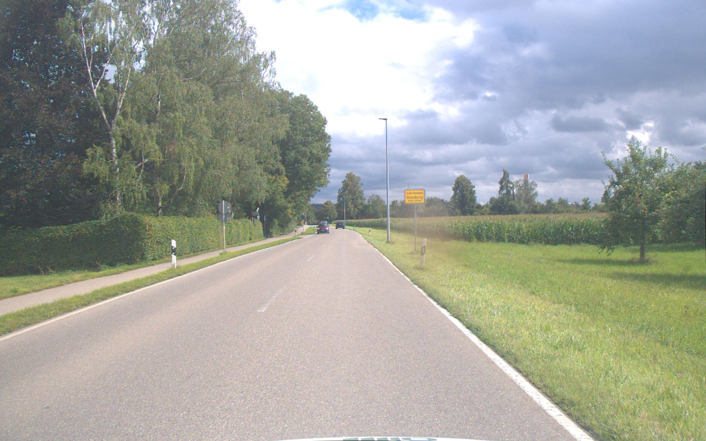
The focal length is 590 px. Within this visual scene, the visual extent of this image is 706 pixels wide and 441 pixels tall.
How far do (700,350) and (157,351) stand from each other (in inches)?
264

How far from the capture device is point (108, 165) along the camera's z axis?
1313 inches

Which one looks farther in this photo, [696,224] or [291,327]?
[696,224]

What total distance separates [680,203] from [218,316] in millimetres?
17170

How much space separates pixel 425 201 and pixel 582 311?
16.8m

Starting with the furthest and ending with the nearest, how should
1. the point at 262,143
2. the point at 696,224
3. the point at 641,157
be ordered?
the point at 262,143, the point at 641,157, the point at 696,224

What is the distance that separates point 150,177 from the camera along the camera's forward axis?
140ft

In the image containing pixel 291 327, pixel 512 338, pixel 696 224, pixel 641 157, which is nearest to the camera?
pixel 512 338

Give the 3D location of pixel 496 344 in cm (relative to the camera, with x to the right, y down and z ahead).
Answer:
(171, 151, 739)

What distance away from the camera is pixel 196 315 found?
9506mm

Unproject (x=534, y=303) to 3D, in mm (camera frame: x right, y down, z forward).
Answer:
(3508, 1648, 11873)

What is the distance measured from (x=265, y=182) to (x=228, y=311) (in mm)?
54737

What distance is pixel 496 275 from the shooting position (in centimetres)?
1747

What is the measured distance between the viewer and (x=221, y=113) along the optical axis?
4513 centimetres

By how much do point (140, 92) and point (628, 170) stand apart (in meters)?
27.6

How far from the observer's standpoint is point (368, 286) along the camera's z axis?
13828 mm

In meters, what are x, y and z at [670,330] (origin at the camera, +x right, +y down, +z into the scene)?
(4.59, 1.60, 8.75)

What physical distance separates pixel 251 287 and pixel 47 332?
5379 millimetres

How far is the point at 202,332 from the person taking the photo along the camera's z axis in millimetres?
8030

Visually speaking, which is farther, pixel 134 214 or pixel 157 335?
pixel 134 214

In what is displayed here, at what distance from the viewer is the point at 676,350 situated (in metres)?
7.41

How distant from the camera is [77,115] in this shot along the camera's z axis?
38.5m

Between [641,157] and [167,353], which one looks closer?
[167,353]
